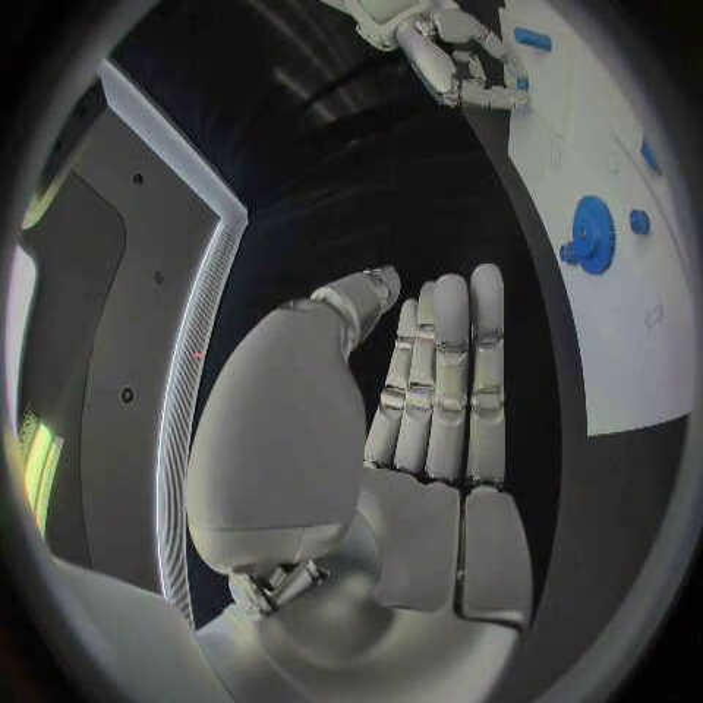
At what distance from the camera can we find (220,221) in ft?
4.445

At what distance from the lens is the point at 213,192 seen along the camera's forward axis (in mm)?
1249

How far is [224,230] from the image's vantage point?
138.1 centimetres

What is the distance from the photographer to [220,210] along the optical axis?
1.323 metres
